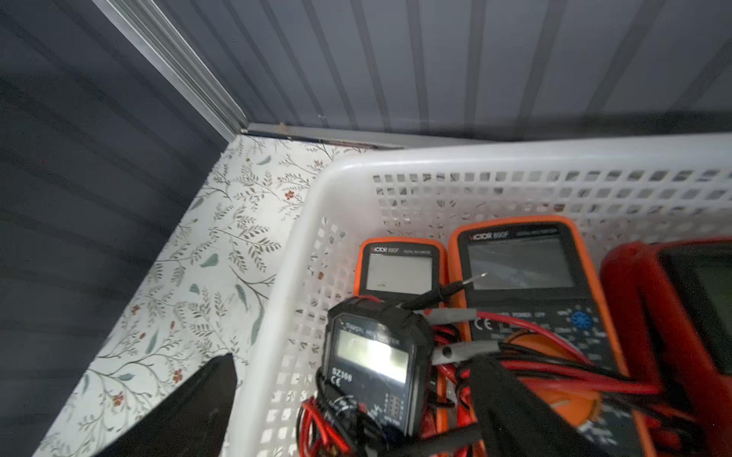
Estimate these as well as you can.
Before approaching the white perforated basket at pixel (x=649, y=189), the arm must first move 19.8 cm right and 3.0 cm up.
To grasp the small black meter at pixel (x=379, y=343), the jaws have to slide right.
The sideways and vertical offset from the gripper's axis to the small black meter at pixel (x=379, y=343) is 1.3 cm right and 3.4 cm down.
